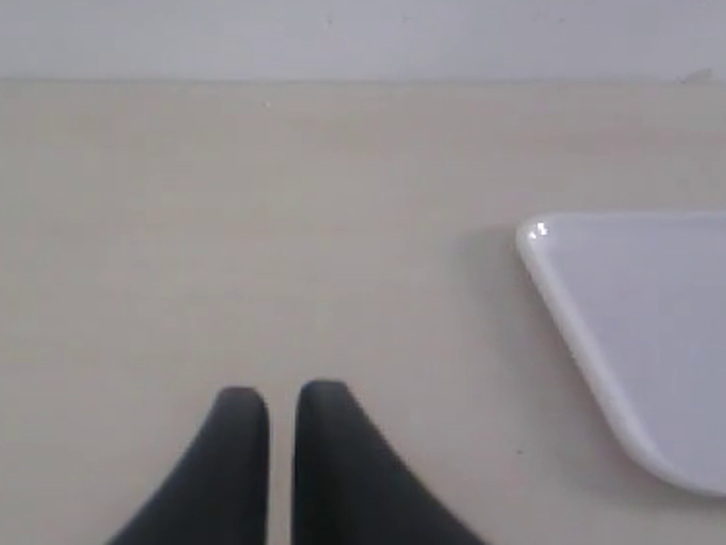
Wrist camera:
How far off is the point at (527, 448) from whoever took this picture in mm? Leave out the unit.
391

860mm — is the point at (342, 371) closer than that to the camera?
yes

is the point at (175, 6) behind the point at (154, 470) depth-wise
yes

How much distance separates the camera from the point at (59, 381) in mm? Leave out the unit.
400

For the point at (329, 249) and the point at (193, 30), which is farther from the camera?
point at (193, 30)

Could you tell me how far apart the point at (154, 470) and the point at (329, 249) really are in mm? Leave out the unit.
175

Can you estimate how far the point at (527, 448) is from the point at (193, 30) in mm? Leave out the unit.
392

